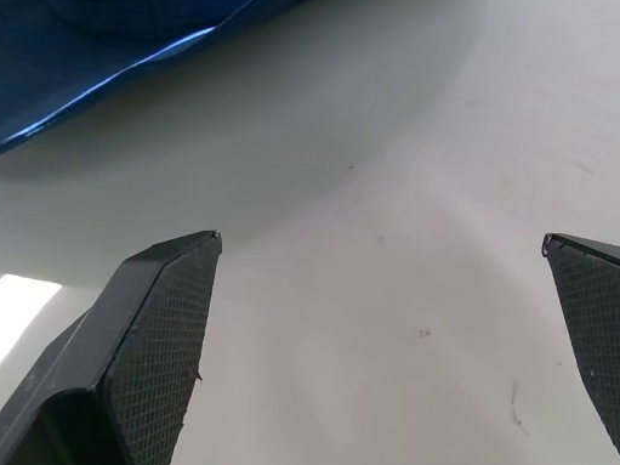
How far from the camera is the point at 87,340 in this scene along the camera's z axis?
6.4 cm

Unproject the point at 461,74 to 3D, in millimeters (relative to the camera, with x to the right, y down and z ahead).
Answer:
(69, -72, 210)

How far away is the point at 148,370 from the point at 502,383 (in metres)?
0.105

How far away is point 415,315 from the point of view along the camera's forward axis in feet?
0.513

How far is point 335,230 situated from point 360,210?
0.013 m

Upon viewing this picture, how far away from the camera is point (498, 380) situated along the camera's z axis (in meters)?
0.136

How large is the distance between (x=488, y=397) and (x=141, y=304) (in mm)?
106

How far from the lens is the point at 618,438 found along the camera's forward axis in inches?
2.94

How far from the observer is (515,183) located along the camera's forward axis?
180 mm

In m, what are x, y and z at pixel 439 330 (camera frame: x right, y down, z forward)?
(0.041, 0.031, 0.151)

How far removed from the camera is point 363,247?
17.4 centimetres

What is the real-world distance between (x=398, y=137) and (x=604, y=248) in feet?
0.403

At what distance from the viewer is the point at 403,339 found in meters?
0.153

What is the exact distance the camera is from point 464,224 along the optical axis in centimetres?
17.3

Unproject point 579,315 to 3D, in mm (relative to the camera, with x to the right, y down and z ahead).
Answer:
(51, 16, 88)

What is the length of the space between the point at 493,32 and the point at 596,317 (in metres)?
0.181

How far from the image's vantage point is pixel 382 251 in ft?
0.563

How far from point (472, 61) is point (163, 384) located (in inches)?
7.77
